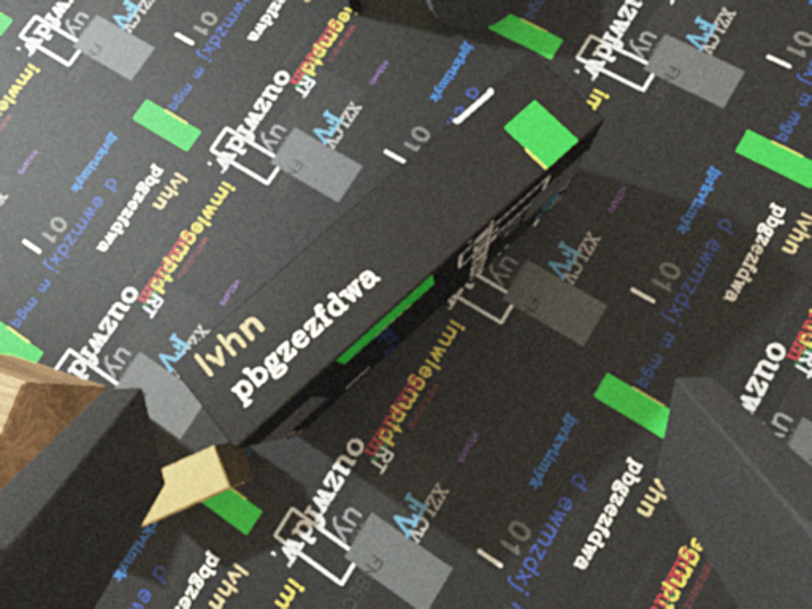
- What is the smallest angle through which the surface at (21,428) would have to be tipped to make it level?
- Approx. 90°
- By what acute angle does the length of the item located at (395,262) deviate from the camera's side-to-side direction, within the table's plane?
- Approx. 42°
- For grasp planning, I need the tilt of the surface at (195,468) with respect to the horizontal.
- Approx. 0°
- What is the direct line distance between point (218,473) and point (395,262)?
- Approx. 0.141 m
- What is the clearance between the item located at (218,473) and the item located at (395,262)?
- Approx. 0.026 m
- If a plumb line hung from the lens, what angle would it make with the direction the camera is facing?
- Approx. 11°
